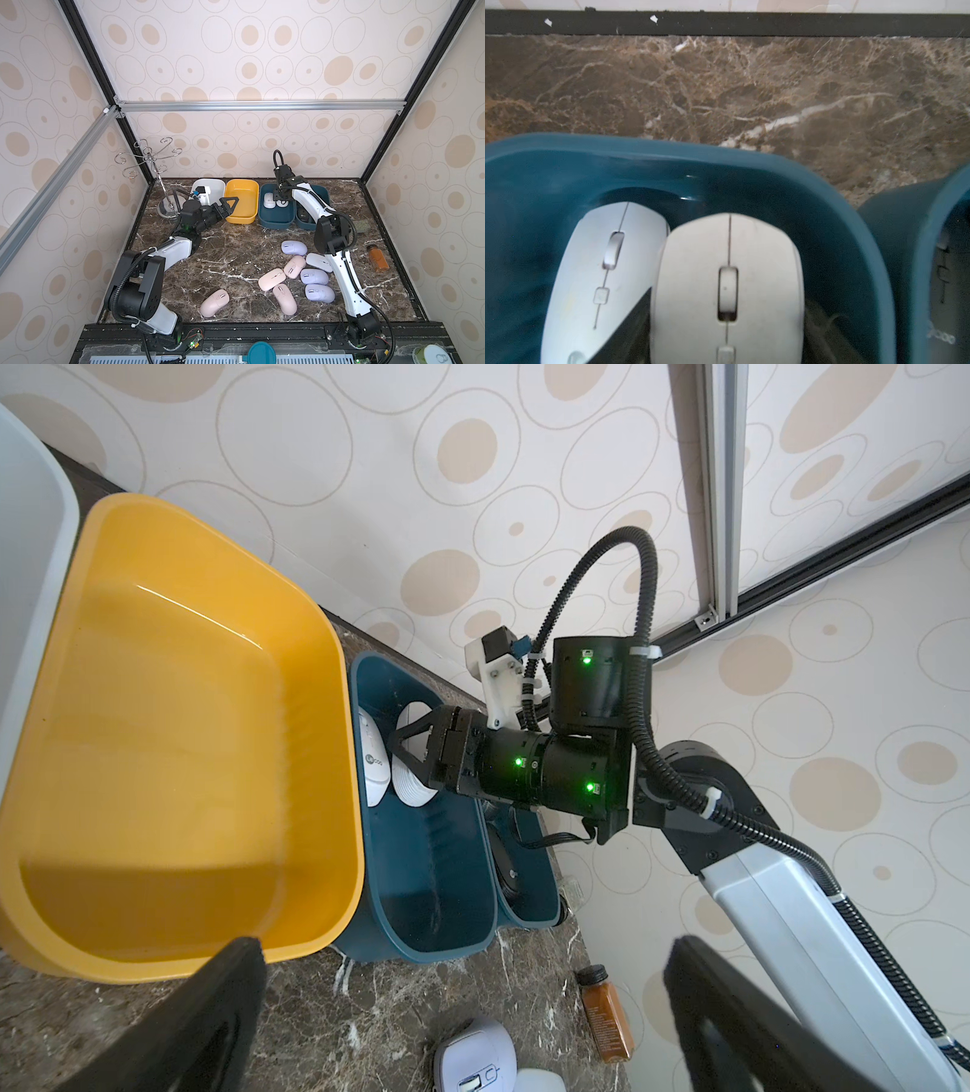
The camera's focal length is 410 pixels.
Q: Could you tell me how far to the left or right the white mouse near (412, 796) is from the fingers? Reply in plain English.
A: For the white mouse near (412, 796): 49 mm to the left.
Q: How far must I push the gripper forward so the fingertips line up with the teal bin near (433, 931)? Reply in plain English.
A: Something like 195 mm.
Q: so is the teal bin near (433, 931) left of the tool tip or what
A: yep
Q: Tell me whether the jaws would still fall short of the white mouse near (412, 796) once pushed 390 mm along their axis.
A: nope
